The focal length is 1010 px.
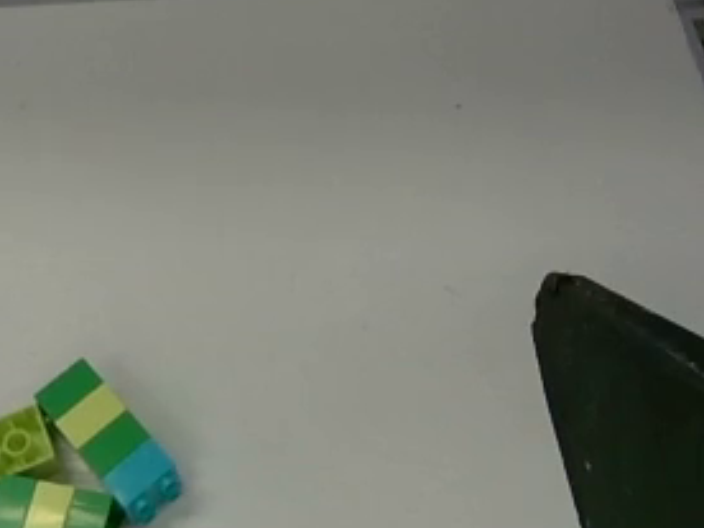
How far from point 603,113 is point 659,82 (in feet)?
0.154

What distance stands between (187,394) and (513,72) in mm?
298

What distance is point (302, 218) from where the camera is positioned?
594 mm

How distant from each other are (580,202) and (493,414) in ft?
0.480

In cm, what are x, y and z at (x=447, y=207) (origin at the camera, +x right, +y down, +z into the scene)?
(5.5, -3.4, 60.2)

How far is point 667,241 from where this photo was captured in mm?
598

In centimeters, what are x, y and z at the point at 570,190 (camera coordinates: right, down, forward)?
(12.7, -4.5, 61.3)

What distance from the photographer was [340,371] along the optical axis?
1.795 feet

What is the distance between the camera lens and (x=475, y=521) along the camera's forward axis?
51.1 centimetres

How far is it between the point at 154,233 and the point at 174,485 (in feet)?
0.518

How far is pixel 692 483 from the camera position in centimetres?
10.5

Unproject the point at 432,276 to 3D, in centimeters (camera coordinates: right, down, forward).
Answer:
(4.3, 0.6, 57.7)

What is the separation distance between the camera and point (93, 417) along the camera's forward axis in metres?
0.496

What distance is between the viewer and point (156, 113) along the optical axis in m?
0.630

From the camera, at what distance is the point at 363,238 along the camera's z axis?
58.8 cm

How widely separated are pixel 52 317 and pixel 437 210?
0.231 meters

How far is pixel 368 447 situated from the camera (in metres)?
0.527
